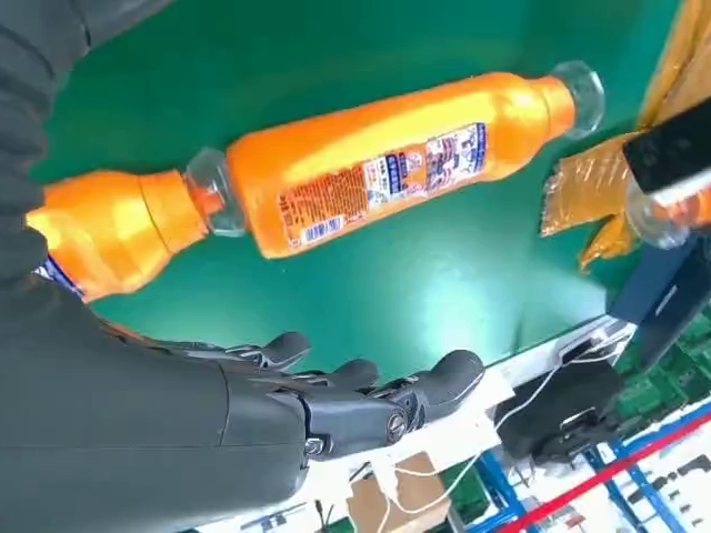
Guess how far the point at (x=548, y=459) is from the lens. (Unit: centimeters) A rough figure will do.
about 99 centimeters
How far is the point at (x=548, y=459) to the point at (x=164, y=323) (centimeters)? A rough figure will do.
about 86 centimeters
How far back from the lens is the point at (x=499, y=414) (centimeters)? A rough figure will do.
about 102 centimeters
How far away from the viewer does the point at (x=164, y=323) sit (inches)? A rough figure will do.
about 18 inches
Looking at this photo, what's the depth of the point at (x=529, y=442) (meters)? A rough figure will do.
about 0.99 meters
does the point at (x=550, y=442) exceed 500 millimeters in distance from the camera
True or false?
true
